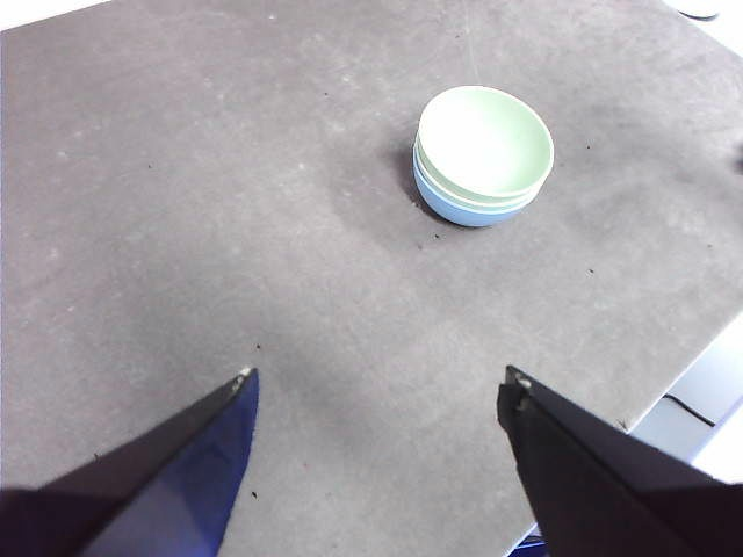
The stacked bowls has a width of 148 millimetres.
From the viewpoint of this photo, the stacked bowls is 600 millimetres away.
